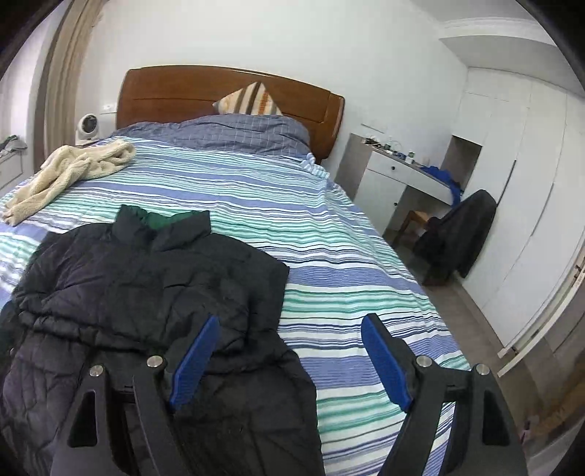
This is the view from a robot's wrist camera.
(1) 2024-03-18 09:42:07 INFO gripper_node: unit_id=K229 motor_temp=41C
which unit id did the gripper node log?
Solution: K229
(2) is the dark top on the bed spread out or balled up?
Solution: spread out, a bit wrinkled
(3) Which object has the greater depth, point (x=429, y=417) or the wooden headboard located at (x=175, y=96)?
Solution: The wooden headboard located at (x=175, y=96), it's more distant.
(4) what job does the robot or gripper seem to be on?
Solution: It looks like handling or folding a dark garment on a bed.
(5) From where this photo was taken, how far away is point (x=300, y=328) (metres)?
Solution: I'd estimate 0.34 metres.
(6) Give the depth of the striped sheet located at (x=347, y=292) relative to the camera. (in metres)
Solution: Somewhere near 0.43 metres.
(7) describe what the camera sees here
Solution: A bedroom with dark clothing laid out on a striped bed, a desk and chair off to the right, and black and blue gripper fingers in the foreground.
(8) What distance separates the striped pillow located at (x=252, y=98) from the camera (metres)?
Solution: Depth: 1.31 metres.
